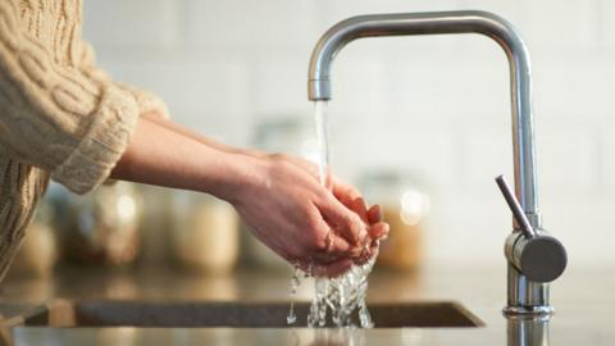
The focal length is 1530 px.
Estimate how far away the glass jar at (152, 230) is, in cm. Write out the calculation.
Opposite edges: (154, 186), (154, 265)
Physical span ≈ 12.2 cm
Span in pixels = 265 - 186 = 79 px
Depth = focal length * physical span / span in pixels = 1530 * 12.2 / 79 = 236.3 cm
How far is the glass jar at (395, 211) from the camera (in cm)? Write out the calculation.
Opposite edges: (389, 170), (414, 270)
Physical span ≈ 14.9 cm
Span in pixels = sqrt((414 - 389)^2 + (270 - 170)^2) = 103 px
Depth = focal length * physical span / span in pixels = 1530 * 14.9 / 103 = 221.3 cm
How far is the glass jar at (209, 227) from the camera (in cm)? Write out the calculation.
Opposite edges: (205, 194), (206, 274)
Physical span ≈ 11.6 cm
Span in pixels = sqrt((206 - 205)^2 + (274 - 194)^2) = 80 px
Depth = focal length * physical span / span in pixels = 1530 * 11.6 / 80 = 221.8 cm
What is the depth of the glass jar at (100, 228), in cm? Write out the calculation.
Opposite edges: (54, 217), (140, 217)
Physical span ≈ 12.8 cm
Span in pixels = 140 - 54 = 86 px
Depth = focal length * physical span / span in pixels = 1530 * 12.8 / 86 = 227.7 cm
